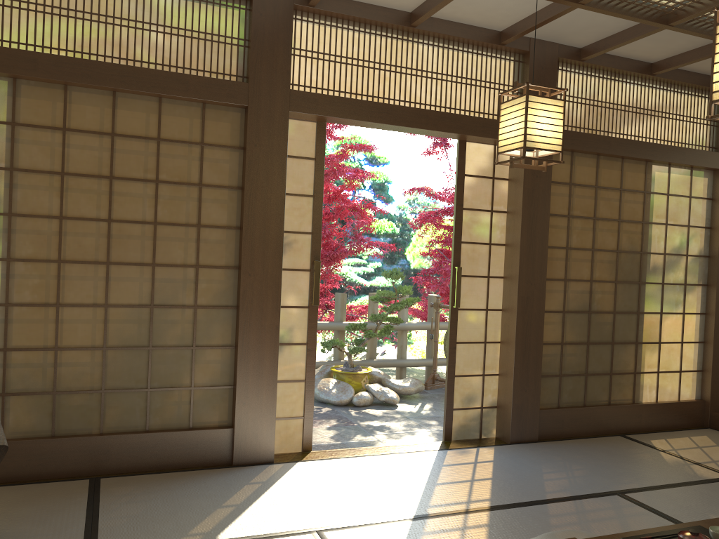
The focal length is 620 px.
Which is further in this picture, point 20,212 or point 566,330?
point 566,330

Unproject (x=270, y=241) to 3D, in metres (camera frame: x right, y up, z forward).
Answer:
(-0.56, 0.17, 3.89)

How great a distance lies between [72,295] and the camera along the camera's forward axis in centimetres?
357

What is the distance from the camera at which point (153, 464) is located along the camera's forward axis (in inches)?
147

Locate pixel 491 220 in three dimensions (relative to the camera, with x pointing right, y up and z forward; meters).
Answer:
(1.00, 0.37, 4.72)

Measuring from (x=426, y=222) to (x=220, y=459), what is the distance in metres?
6.66

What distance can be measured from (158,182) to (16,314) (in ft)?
3.54

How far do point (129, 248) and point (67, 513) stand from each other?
146cm

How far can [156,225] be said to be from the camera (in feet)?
12.2

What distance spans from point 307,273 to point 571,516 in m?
2.15

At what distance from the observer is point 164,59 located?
3.71 meters

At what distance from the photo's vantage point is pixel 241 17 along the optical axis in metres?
3.87

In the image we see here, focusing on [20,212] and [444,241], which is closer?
[20,212]

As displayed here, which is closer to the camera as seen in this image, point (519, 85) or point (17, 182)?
point (519, 85)

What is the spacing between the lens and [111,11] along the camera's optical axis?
141 inches

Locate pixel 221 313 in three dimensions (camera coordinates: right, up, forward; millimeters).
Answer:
(-862, -274, 3888)

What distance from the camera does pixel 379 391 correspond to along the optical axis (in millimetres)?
6065

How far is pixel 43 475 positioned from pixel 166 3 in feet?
9.27

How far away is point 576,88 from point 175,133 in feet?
10.0

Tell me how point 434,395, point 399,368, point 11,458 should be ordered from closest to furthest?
point 11,458
point 434,395
point 399,368

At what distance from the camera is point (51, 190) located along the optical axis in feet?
11.5

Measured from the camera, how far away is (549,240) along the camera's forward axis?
189 inches

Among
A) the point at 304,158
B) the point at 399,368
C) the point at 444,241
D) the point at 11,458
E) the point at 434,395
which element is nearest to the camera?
the point at 11,458
